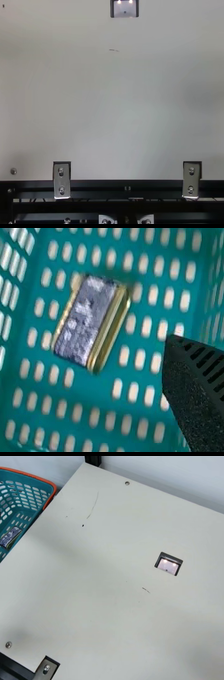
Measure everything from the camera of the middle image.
1. How far is the surface at [90, 450] from me, looking through this camera, in meters?
It's 0.321 meters away.
2. How far is the surface at [96, 432] from me, looking through this camera, in meters?
It's 0.323 meters away.
3. How far is the surface at [76, 432] from me, looking through this camera, in meters?
It's 0.323 meters away.
4. How far is the surface at [103, 440] from me, looking through this camera, in meters?
It's 0.322 meters away.
5. How far is the surface at [133, 354] from me, looking through this camera, in meters?
It's 0.330 meters away.
6. How far is the surface at [92, 429] from me, looking through this camera, in meters?
It's 0.323 meters away.
7. Is the surface at [9, 396] at less than 0.2 meters from the camera? (yes/no)
no
